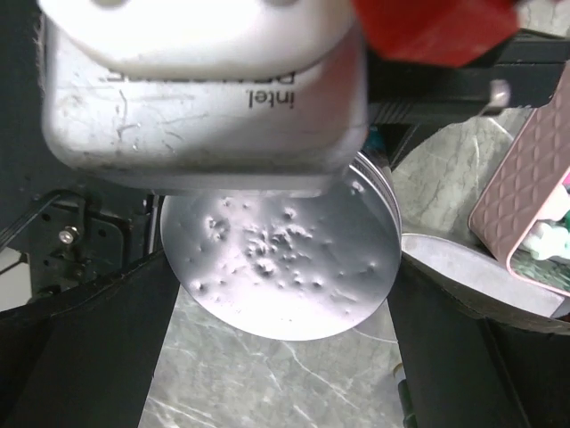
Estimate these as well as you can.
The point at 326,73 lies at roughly 3.6 cm from the camera.
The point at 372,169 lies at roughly 11.7 cm from the camera.
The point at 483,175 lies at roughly 21.4 cm from the camera.
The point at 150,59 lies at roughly 3.6 cm from the camera.
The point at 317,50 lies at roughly 3.5 cm from the camera.
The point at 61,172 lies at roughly 23.2 cm from the camera.
